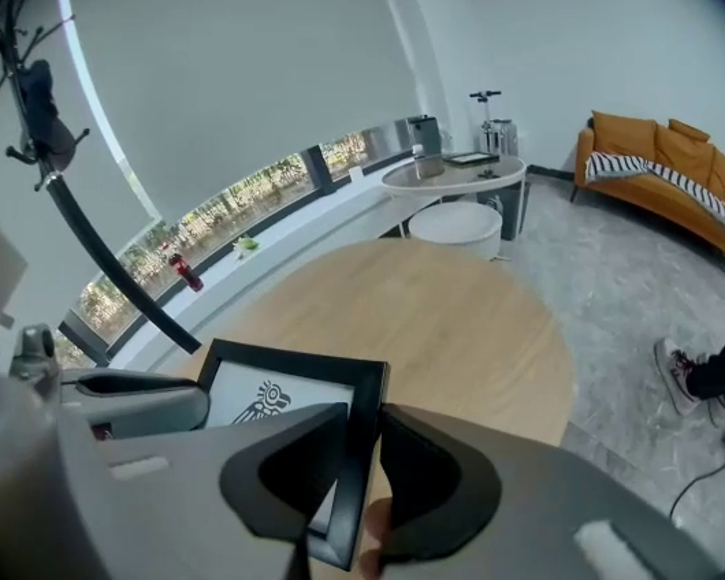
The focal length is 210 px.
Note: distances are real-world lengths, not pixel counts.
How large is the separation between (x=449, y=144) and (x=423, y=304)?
154.3 centimetres

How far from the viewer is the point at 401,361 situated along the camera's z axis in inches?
8.51

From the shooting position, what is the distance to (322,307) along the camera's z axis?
12.75 inches

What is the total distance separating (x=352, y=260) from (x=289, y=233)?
619mm

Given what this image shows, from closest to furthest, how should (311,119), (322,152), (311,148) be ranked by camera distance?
(311,119) → (311,148) → (322,152)

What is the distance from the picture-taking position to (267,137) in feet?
2.69

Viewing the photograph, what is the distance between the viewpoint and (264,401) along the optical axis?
4.61 inches

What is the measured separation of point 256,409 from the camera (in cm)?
11.7

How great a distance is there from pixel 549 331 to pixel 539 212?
4.843 ft

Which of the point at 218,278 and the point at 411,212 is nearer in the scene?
the point at 218,278

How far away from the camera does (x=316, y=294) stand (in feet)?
1.16

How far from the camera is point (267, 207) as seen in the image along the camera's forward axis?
1100 millimetres

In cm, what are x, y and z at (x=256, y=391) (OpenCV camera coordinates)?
(-7.2, 6.8, 12.1)

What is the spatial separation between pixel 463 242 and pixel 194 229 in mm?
1279

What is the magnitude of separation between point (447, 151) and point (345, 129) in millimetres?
763

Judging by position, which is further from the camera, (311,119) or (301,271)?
(311,119)

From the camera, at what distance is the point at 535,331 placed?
0.18 meters

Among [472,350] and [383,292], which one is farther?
[383,292]

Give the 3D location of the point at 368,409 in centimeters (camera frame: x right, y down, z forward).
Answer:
(0.3, 6.4, 10.0)

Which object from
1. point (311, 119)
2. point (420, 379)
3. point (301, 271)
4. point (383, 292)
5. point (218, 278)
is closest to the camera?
point (420, 379)

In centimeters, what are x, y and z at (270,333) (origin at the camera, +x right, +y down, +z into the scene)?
(-15.2, 6.9, 31.9)

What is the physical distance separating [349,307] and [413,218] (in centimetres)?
88.8

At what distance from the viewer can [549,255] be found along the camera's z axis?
82.0 cm
